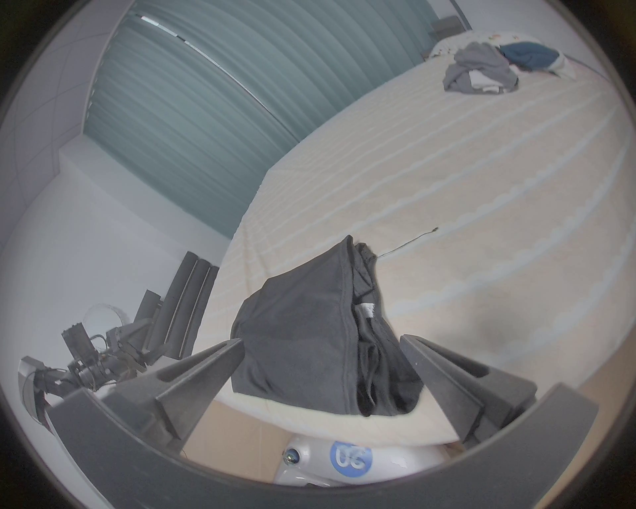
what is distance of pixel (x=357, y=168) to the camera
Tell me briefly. That's 0.38 m.
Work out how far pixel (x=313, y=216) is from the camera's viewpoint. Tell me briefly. It's about 0.40 m away.
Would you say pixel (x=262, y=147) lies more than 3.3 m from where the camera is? No.
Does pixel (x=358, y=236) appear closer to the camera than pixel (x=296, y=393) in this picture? No.
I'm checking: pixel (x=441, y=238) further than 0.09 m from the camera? Yes.
